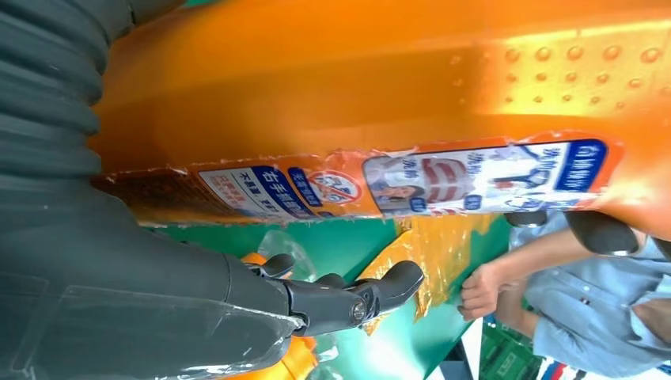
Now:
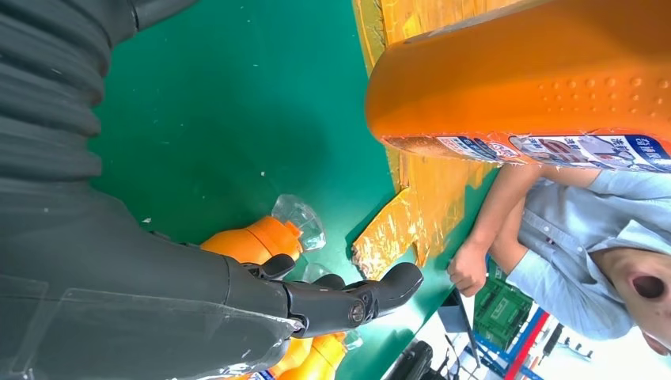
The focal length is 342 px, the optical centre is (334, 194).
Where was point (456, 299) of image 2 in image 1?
[460, 354]
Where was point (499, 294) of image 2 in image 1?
[506, 348]
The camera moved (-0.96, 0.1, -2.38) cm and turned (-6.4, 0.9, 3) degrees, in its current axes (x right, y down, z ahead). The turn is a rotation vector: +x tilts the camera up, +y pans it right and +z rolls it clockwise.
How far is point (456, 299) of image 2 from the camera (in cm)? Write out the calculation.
Same point in image 1: (460, 354)
Lens distortion: small
Corrected for the turn = (460, 354) rotated by (6.4, -0.9, -3) degrees = (456, 303)
Shift in y = 303 − 299 = 4 px, too small to triangulate
Estimated depth ≈ 81.9 cm
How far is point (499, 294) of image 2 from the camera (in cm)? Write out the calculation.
Same point in image 1: (506, 348)
Lens distortion: small
Corrected for the turn = (506, 348) rotated by (6.4, -0.9, -3) degrees = (499, 295)
Shift in y = 295 − 294 = 1 px, too small to triangulate
Estimated depth ≈ 249.4 cm
